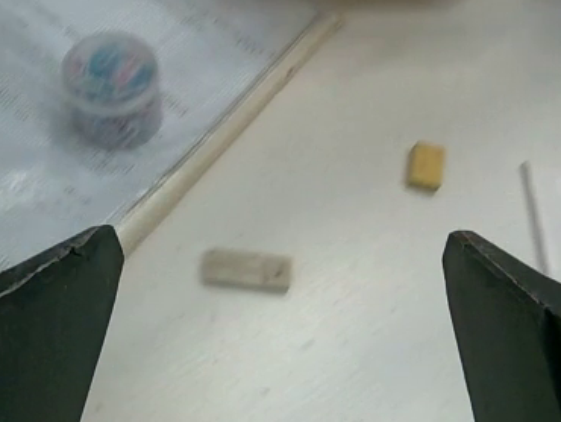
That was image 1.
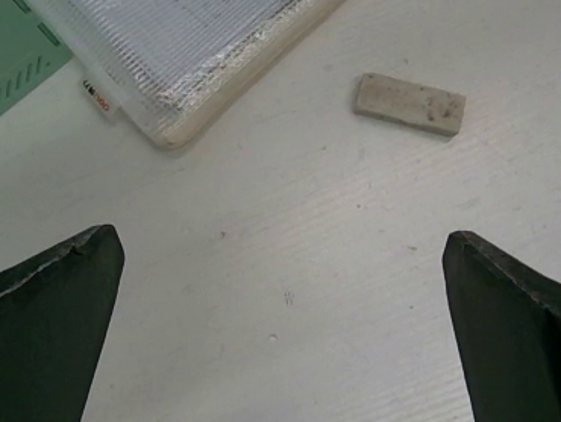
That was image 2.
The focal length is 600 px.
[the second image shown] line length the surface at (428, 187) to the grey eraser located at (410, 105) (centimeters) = 4.3
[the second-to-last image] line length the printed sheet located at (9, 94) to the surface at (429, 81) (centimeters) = 31.2
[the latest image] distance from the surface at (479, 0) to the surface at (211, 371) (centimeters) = 23.9
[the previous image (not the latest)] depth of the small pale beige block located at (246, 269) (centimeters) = 37.6
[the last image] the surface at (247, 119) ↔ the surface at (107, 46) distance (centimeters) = 8.1
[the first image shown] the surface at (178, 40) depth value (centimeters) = 44.8
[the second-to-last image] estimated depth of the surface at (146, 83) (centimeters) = 37.4
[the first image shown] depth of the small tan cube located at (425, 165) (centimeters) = 42.3
